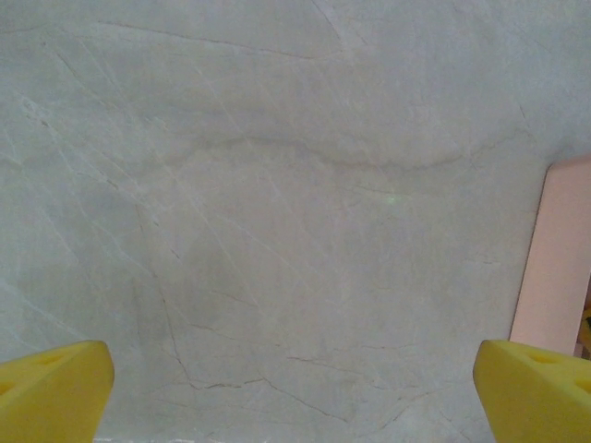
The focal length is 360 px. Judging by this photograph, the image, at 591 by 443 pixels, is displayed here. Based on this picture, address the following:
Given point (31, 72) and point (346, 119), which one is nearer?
point (31, 72)

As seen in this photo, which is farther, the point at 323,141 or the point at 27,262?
the point at 323,141

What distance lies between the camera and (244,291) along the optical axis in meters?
0.174

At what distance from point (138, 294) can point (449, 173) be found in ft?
0.638

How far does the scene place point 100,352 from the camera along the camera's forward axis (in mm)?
89

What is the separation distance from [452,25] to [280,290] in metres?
0.202

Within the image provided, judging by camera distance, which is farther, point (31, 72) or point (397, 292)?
point (397, 292)

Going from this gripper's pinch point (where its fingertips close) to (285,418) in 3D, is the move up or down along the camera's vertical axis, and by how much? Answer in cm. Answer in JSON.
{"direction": "down", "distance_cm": 6.5}

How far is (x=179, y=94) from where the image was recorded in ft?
0.525

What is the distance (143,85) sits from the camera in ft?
0.503

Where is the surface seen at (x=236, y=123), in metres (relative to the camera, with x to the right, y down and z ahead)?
(-0.025, -0.047, 0.171)

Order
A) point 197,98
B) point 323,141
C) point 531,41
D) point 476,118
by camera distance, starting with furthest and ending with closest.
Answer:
point 531,41 > point 476,118 > point 323,141 > point 197,98

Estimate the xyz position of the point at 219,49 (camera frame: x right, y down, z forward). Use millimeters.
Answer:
(-33, -80, 167)

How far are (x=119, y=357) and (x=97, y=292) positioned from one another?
29mm

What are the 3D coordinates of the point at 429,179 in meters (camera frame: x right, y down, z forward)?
(0.087, -0.027, 0.225)

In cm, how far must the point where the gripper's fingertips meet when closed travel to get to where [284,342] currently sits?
9.4

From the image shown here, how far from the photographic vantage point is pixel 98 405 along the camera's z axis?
0.088 meters

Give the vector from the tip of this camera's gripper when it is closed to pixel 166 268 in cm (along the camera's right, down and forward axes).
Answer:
(-5.5, -1.5, 6.5)

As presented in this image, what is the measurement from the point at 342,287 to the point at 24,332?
14.3cm

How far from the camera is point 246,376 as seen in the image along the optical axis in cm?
17.5

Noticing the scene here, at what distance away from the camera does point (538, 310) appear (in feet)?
0.807

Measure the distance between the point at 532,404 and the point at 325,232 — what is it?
128 millimetres

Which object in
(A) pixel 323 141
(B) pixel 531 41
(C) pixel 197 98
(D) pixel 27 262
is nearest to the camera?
(D) pixel 27 262

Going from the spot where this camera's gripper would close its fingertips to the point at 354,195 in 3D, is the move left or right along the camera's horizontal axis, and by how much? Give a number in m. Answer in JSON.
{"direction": "right", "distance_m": 0.034}

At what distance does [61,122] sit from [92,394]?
0.349 ft

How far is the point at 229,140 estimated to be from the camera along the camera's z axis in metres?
0.170

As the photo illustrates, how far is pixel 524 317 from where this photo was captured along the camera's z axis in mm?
255
